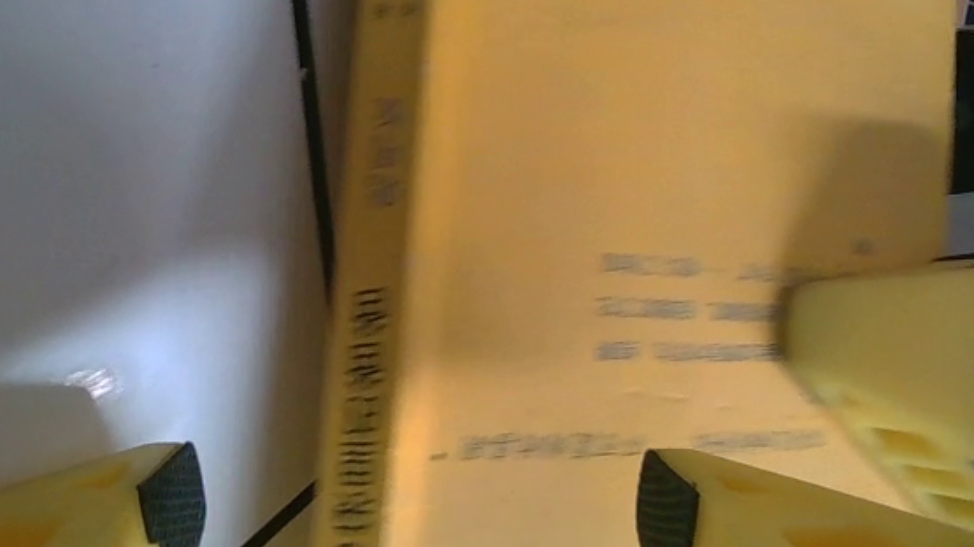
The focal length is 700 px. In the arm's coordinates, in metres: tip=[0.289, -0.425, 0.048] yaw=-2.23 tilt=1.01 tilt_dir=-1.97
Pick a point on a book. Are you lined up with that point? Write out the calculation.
Book: pixel (655, 49)
Going straight down, the gripper lands at: (362, 459)
Gap right in the image ≈ 0.061 m
Gap up in the image ≈ 0.057 m
Image right, in the arm's axes = (cos(yaw), sin(yaw)) = (cos(-2.23), sin(-2.23)) = (-0.612, -0.790)
Image up, in the arm's axes = (-sin(yaw), cos(yaw)) = (0.790, -0.612)
Move = gap right · image right + gap up · image up = 0.061 · (-0.612, -0.790) + 0.057 · (0.790, -0.612) = (0.008, -0.083) m
New position = tip + move = (0.289, -0.425) + (0.008, -0.083) = (0.297, -0.508) m
Distance to move = √(0.008² + (-0.083)²) = 0.083 m
Lined up (within 0.02 m)? 0.083 ≥ 0.02, so no
